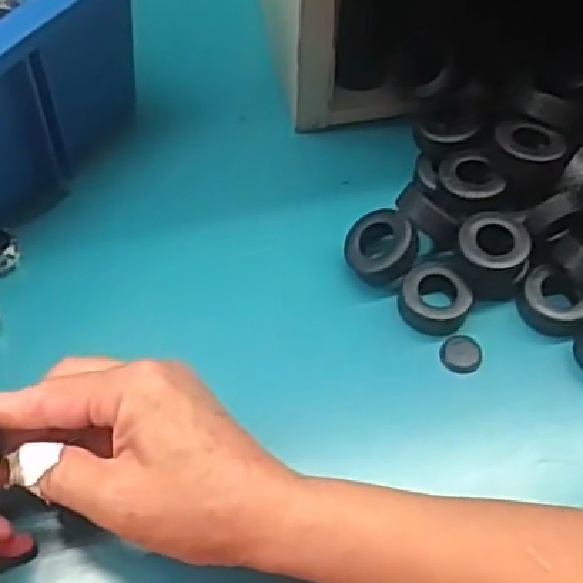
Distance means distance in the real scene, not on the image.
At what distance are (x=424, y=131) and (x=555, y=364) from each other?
0.157 metres

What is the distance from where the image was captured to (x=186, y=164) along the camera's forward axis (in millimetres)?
502

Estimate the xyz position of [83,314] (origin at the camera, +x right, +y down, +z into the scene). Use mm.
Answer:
(-117, 14, 456)

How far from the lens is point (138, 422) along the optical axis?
0.299 meters

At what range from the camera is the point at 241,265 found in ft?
1.546

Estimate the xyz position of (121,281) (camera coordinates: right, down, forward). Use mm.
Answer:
(-97, -4, 465)

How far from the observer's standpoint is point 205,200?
48.8 centimetres

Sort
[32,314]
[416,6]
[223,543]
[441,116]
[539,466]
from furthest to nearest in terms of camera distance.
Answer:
[416,6], [441,116], [32,314], [539,466], [223,543]

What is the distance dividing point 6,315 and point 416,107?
26.4 centimetres

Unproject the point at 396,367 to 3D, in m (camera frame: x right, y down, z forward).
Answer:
(0.056, 0.041, 0.430)

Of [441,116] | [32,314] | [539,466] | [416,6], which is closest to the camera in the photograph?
[539,466]

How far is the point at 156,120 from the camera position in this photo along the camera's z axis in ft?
1.707

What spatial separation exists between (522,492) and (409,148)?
0.700 feet

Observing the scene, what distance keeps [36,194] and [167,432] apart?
228 millimetres

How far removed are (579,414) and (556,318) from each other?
0.169 feet

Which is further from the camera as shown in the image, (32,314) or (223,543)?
(32,314)

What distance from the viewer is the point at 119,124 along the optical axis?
509mm

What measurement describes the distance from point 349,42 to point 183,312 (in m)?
0.212

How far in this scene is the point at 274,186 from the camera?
1.619 ft

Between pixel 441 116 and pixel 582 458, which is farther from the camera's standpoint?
pixel 441 116

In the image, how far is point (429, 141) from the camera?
48.8cm

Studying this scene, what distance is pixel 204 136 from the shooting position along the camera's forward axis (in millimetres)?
517
